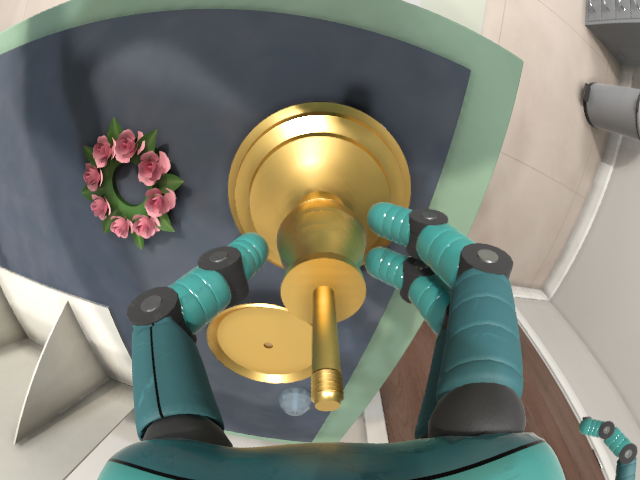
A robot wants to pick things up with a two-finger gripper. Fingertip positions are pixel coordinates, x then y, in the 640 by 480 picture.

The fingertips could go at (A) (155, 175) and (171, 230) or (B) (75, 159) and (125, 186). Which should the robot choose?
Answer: B

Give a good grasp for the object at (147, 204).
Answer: [[103, 118], [124, 174]]

